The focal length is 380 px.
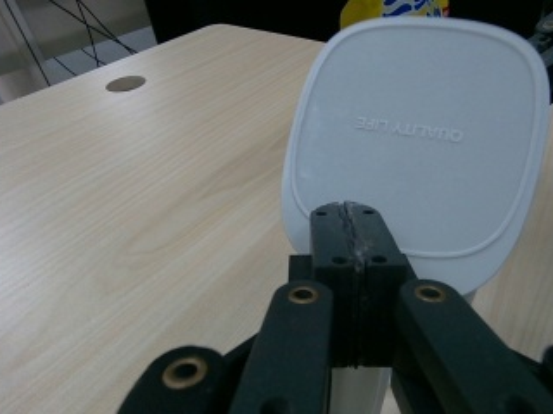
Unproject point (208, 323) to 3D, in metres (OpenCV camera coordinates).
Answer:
(-0.040, 0.070, 0.228)

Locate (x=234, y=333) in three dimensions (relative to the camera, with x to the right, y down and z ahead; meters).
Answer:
(-0.024, 0.074, 0.221)

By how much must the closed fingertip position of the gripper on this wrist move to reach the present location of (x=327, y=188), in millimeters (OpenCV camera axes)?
(-4, -14, 12)

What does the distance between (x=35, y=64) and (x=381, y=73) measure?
1.743m

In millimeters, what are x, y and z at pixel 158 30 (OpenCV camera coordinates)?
(-426, -645, 1406)

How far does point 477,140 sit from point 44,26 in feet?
5.828

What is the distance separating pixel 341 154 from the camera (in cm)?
12.3

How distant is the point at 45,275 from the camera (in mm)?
268

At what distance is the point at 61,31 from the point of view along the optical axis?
1.522 meters

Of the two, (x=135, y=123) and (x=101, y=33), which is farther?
(x=101, y=33)

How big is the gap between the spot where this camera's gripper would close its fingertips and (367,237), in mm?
23

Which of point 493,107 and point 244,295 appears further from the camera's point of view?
point 244,295

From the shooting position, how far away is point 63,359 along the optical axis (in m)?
0.220

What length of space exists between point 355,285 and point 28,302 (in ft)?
0.815

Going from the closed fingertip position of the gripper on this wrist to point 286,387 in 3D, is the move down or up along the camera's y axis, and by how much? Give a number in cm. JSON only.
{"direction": "down", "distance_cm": 1.7}

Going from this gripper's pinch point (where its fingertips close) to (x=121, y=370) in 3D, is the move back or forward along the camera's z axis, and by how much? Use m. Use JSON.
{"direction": "forward", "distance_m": 0.100}

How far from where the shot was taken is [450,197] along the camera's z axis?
0.334ft

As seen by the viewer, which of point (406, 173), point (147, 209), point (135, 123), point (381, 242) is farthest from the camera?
point (135, 123)

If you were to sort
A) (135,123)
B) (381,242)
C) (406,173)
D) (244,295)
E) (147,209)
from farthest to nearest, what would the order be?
(135,123)
(147,209)
(244,295)
(406,173)
(381,242)

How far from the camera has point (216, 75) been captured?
0.506 meters

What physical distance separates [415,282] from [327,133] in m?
0.068

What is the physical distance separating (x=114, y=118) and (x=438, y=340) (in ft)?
1.454

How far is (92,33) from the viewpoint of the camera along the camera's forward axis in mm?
1580

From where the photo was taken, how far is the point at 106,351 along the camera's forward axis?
0.726ft

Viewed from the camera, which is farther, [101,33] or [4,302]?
[101,33]

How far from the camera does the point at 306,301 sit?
0.069 metres
